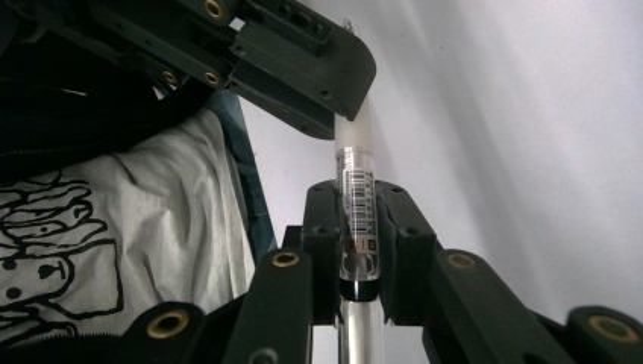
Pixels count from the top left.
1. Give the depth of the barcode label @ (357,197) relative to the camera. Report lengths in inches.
3.4 in
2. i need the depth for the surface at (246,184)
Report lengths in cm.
39.7 cm
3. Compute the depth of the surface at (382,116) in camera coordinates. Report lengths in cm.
16.8 cm
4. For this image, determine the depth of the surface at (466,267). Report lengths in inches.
2.6 in
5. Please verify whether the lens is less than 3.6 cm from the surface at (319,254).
no
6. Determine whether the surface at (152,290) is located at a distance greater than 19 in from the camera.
no
